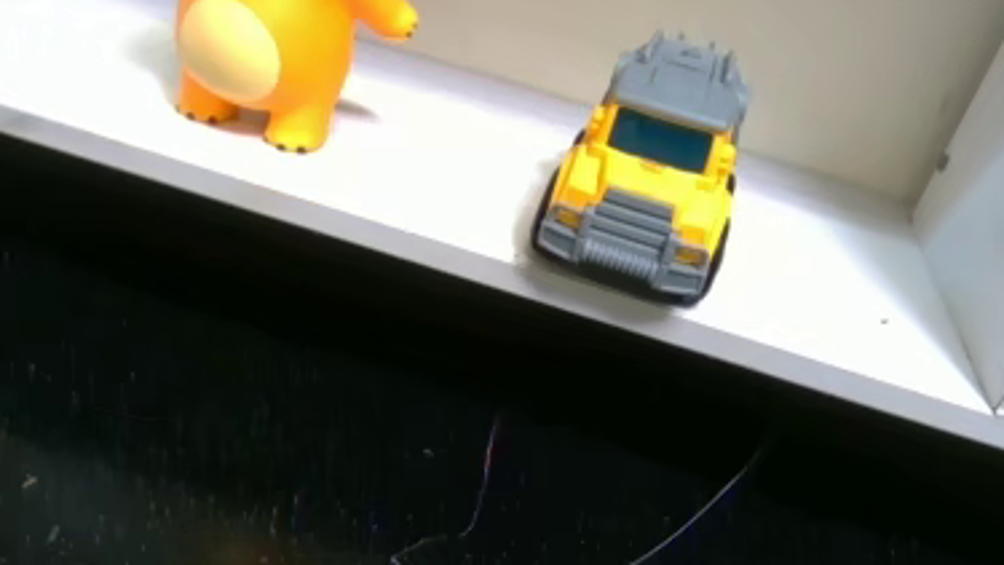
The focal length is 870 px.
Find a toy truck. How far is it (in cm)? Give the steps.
Position in the image: (630, 226)
Opposite edges: (580, 137), (735, 189)
Size in the image = √((735 − 580)² + (189 − 137)²) = 163 px
True size ≈ 5.2 cm
Distance from the camera = focal length × true size / size in the image = 870 × 5.2 / 163 = 27.8 cm
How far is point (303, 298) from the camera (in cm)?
42.8
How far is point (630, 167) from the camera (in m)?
0.272
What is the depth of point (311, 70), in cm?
31.9
